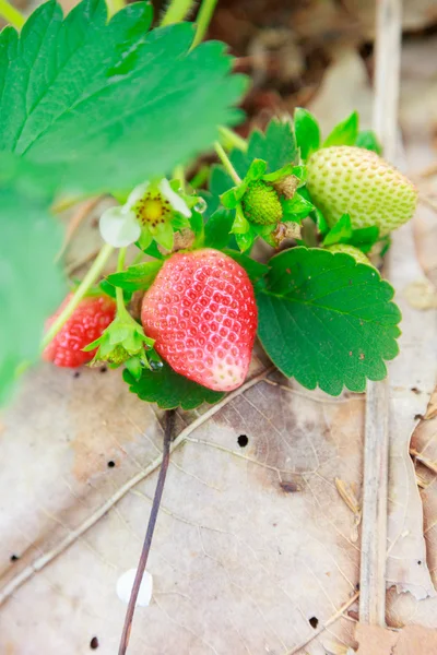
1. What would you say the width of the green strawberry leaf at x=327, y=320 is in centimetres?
around 3.4cm
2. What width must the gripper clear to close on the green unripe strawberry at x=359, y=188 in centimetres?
around 2.1cm
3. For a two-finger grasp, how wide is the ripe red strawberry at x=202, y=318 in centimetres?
around 2.7cm
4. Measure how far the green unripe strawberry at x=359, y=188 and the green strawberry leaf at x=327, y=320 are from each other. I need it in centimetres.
around 3.5cm
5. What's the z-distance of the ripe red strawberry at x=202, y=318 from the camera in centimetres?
around 21.5cm
